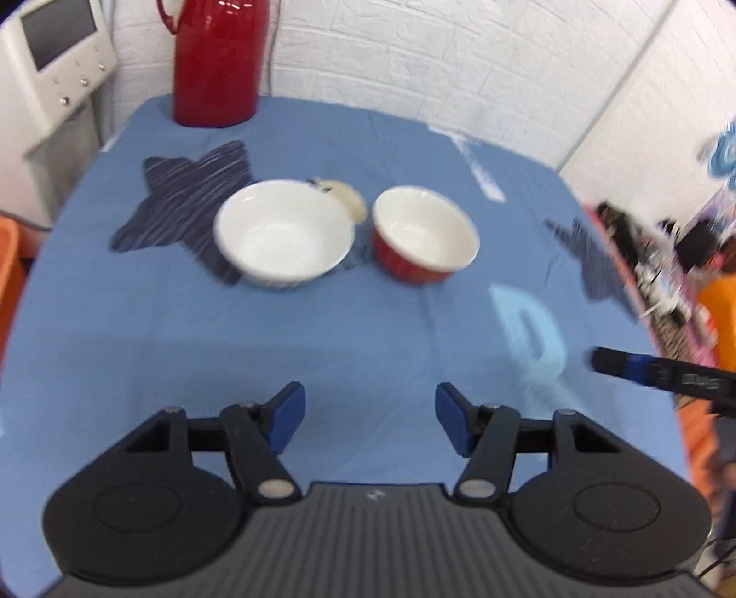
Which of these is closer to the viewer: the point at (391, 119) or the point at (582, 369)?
the point at (582, 369)

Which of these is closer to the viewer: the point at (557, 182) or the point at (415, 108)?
the point at (415, 108)

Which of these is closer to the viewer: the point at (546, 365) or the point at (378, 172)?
the point at (546, 365)

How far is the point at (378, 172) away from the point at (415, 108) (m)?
about 0.230 m

